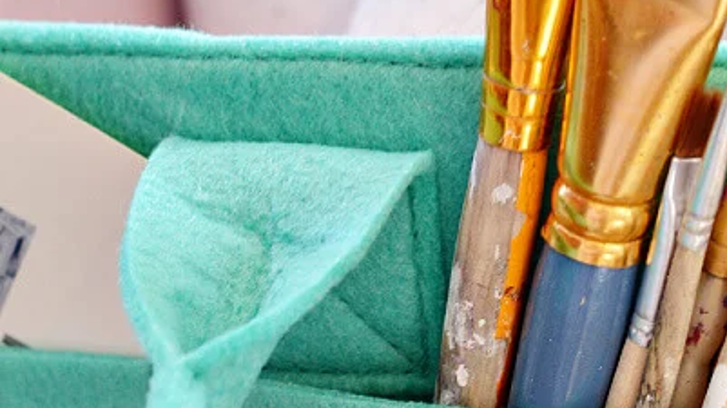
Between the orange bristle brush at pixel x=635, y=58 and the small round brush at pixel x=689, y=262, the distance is 3.4 cm.
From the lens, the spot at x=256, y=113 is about 36.4 cm away.
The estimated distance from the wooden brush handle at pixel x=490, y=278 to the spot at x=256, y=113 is 4.9 cm.
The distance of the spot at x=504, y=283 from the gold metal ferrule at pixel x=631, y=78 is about 4.3 cm.
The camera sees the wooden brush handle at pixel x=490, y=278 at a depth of 35.5 cm.
